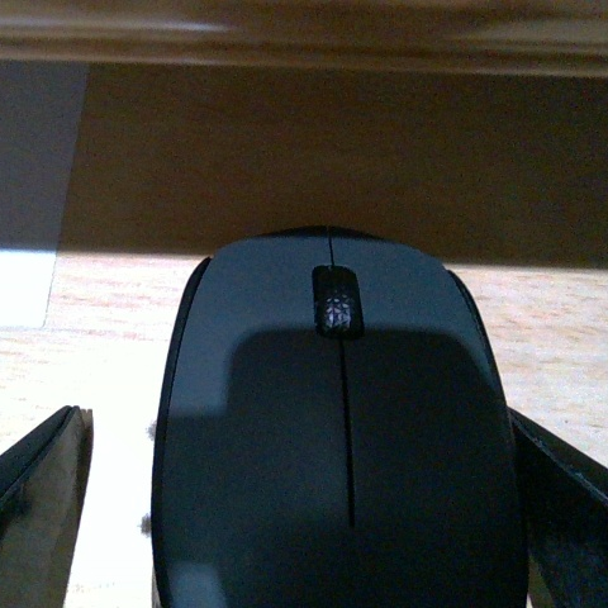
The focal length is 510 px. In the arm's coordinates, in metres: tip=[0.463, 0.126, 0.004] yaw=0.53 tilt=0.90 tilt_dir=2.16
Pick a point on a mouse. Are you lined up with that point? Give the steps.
Mouse: pixel (341, 481)
Going straight down, the gripper lands at: (273, 423)
Gap right in the image ≈ 0.009 m
Gap up in the image ≈ -0.012 m
Image right, in the arm's axes = (cos(yaw), sin(yaw)) = (cos(0.53), sin(0.53)) = (0.863, 0.506)
Image up, in the arm's axes = (-sin(yaw), cos(yaw)) = (-0.506, 0.863)
Move = gap right · image right + gap up · image up = 0.009 · (0.863, 0.506) + (-0.012) · (-0.506, 0.863) = (0.014, -0.006) m
Target = tip + move = (0.463, 0.126) + (0.014, -0.006) = (0.477, 0.120) m
Length of the move = √(0.014² + (-0.006)²) = 0.015 m
Lined up (within 0.02 m)? 0.015 < 0.02, so yes
